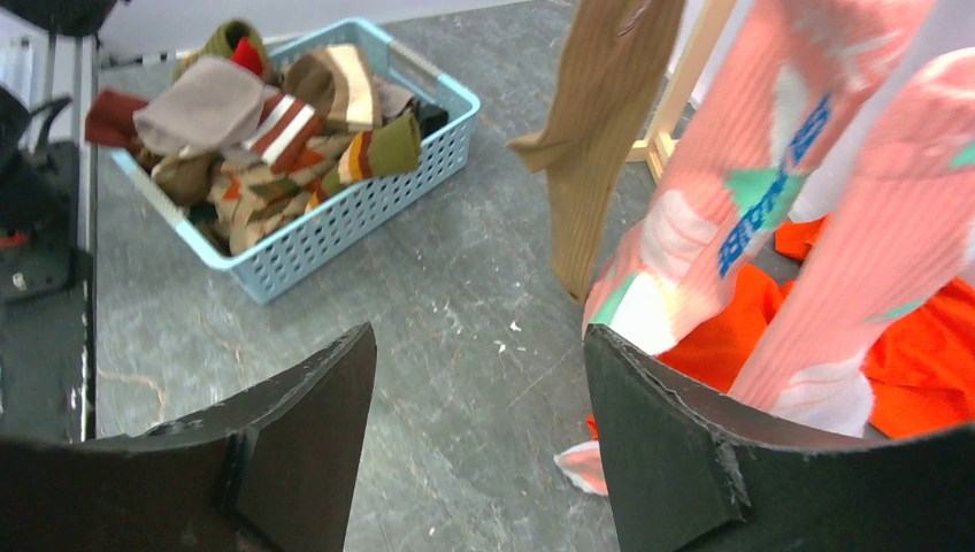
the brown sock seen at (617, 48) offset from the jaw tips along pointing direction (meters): 0.152
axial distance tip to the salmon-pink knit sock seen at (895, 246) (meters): 0.017
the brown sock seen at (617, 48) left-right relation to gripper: right
